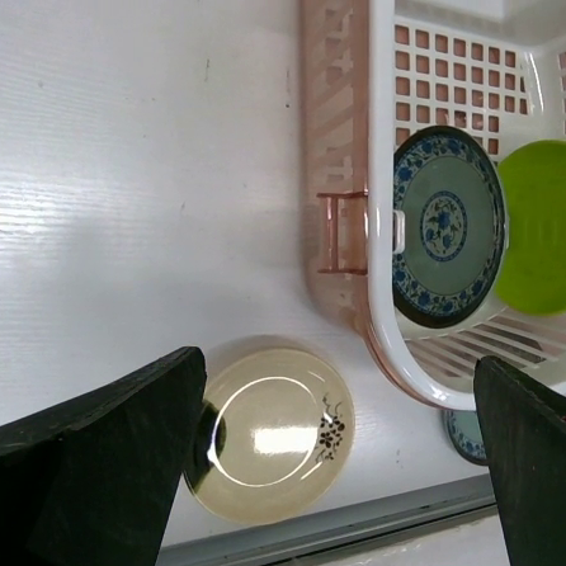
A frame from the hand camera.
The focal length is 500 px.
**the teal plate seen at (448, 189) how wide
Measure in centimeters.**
7.4 centimeters

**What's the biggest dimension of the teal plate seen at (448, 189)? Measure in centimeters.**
14.2 centimeters

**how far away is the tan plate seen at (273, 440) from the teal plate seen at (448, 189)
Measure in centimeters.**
25.3 centimeters

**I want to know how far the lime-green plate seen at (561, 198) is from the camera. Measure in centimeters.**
42.1 centimeters

